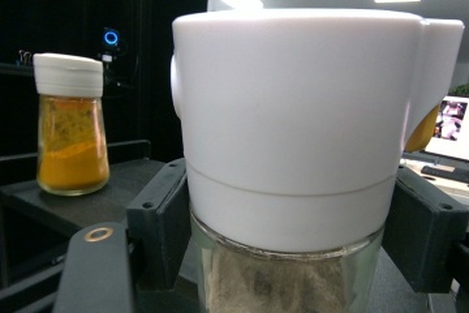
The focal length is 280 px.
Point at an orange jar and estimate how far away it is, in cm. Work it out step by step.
Pixel: (71, 124)
Opposite edges: (69, 55), (74, 196)
Apparent size = √((74 − 69)² + (196 − 55)²) = 141 px
Actual size ≈ 13.1 cm
Distance = focal length × actual size / apparent size = 280 × 13.1 / 141 = 26.0 cm
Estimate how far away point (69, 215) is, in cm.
23.9
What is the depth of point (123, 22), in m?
1.363
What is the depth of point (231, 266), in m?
0.066
